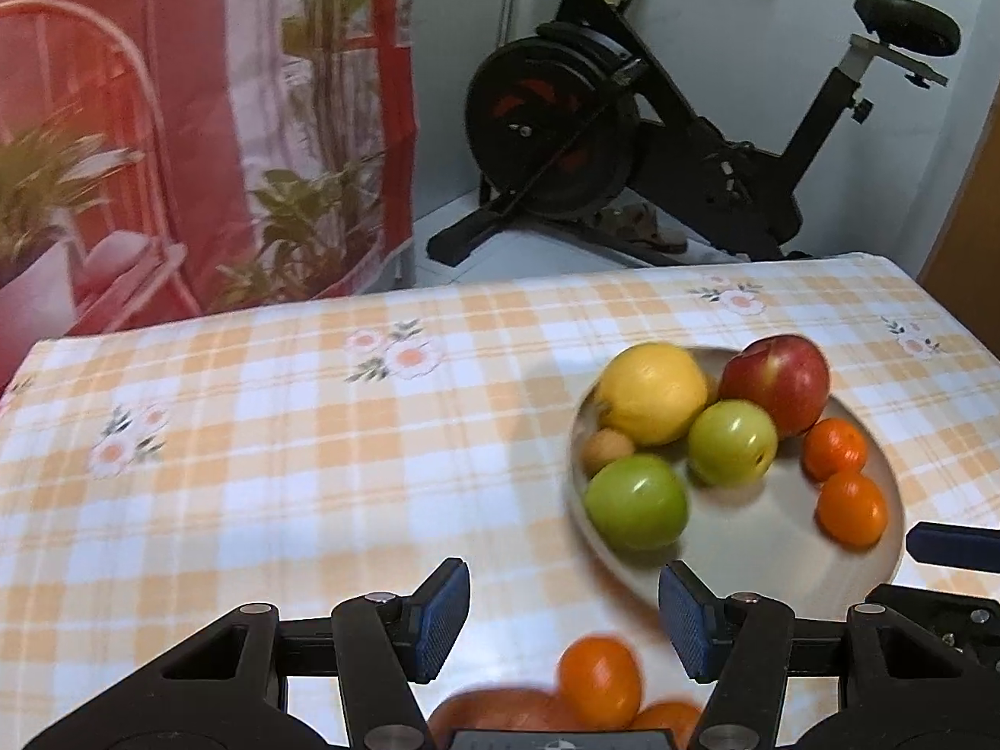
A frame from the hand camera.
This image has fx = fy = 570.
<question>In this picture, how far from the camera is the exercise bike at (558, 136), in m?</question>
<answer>1.180 metres.</answer>
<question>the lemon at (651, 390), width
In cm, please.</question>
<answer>5.4 centimetres.</answer>
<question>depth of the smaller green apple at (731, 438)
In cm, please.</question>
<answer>27.7 centimetres.</answer>
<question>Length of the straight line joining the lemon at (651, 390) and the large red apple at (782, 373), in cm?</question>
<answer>7.6 centimetres.</answer>
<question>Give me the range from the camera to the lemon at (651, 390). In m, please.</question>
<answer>0.287 metres.</answer>
